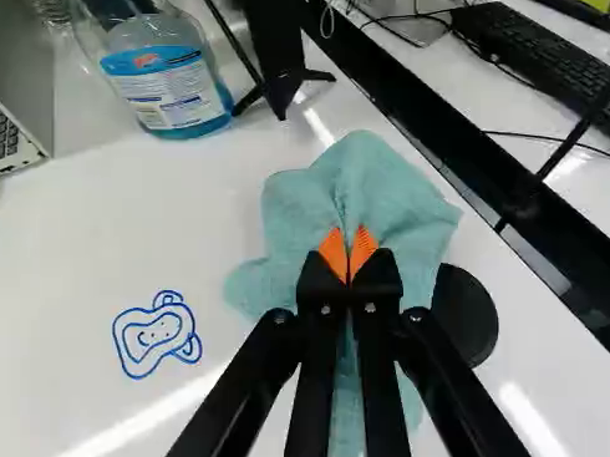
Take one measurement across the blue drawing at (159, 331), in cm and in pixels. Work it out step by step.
True size ≈ 6.6 cm
Edge pixels: (115, 345), (194, 322)
Size in the image = √((194 − 115)² + (345 − 322)²) = 82 px
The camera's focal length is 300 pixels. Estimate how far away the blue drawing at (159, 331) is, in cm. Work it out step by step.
Distance from the camera = focal length × true size ÷ size in the image = 300 × 6.6 ÷ 82 = 24.1 cm
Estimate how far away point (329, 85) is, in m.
0.433
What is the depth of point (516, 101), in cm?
40.6
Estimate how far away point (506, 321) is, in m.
0.259
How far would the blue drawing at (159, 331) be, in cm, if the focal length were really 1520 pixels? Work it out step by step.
Distance from the camera = focal length × true size ÷ size in the image = 1520 × 6.6 ÷ 82 = 122.3 cm
